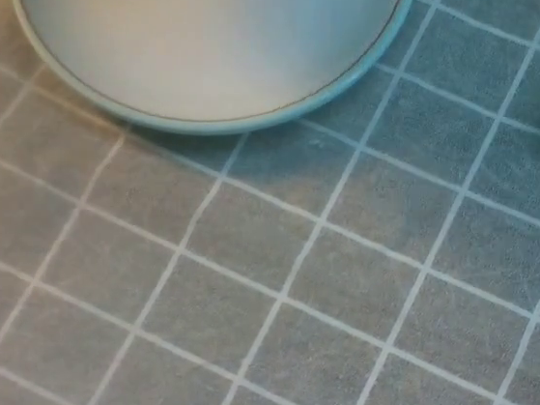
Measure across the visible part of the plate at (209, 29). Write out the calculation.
True span ~ 16.0 cm
Edges: (26, 32), (396, 32)
Apparent span = 396 - 26 = 370 px
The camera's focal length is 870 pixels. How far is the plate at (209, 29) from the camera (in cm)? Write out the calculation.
Depth = focal length * true span / apparent span = 870 * 16.0 / 370 = 37.6 cm
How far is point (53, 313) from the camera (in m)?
0.363
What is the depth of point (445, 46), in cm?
39.5
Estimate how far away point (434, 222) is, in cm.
37.1
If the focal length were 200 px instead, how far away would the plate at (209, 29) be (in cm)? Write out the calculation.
Depth = focal length * true span / apparent span = 200 * 16.0 / 370 = 8.6 cm
